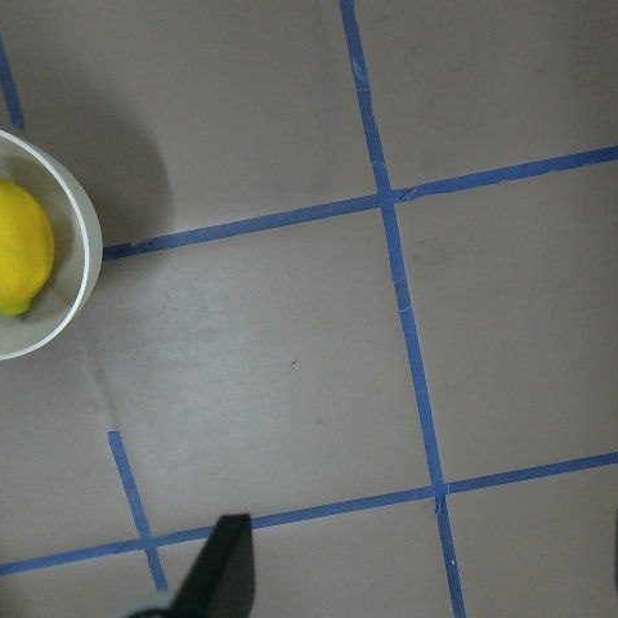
Find the left/right offset of the bowl near (1, 337) relative to the tips of the gripper.
Answer: Left 27.7 centimeters
The bowl near (1, 337): how far in front of the fingers, along the direction the hand points?
Answer: 25.1 centimeters
Sideways distance, fingertips to the lemon?
Answer: Left 25.5 centimeters
Quick check: fingertips to the lemon, along the approach axis, how far?
Answer: 23.8 centimeters
